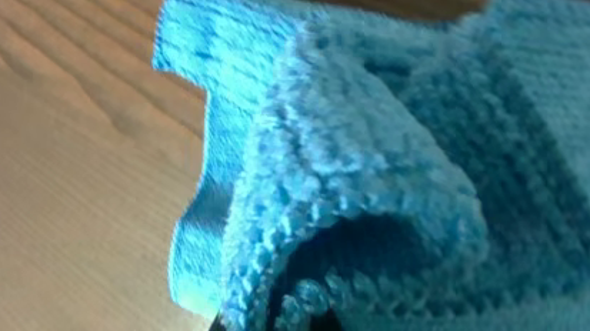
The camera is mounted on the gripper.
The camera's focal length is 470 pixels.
Input: What's the as-the-crow-flies distance from the surface at (x=50, y=193) to the surface at (x=576, y=74)? In mm, please. No need to be exact.
Output: 240 millimetres
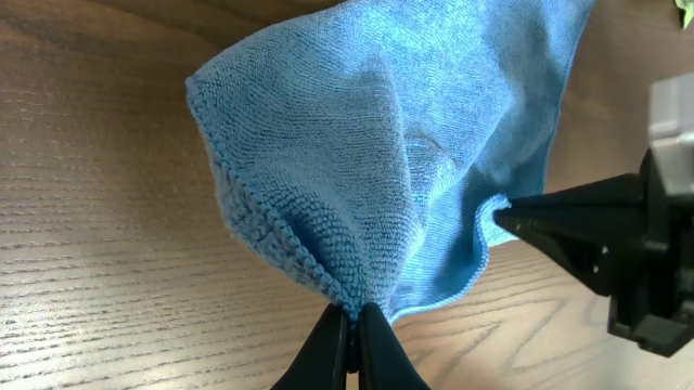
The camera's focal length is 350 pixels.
Input: What's the as-the-crow-flies distance from the surface at (x=47, y=178) to the surface at (x=510, y=68)? In mm, please. No need to be exact.
Output: 285 millimetres
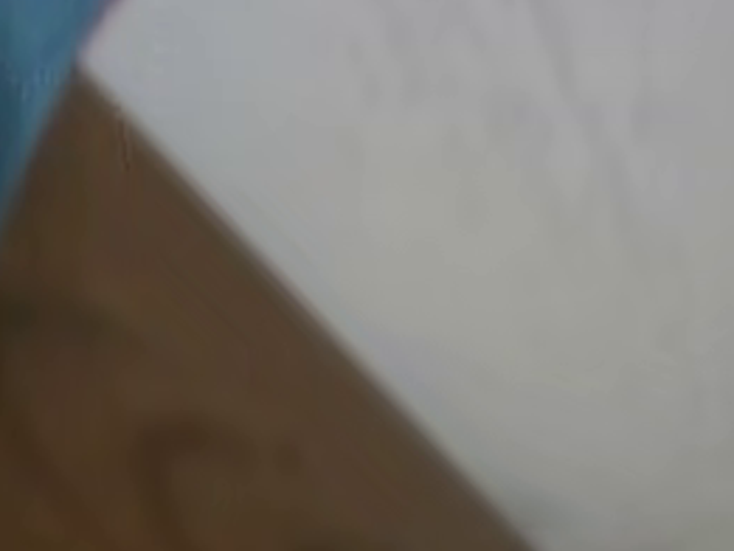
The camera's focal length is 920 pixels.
Input: What's the as-the-crow-flies distance from the surface at (x=504, y=527) to the surface at (x=715, y=215)? In mm, please. No need to be exact.
Output: 324 millimetres
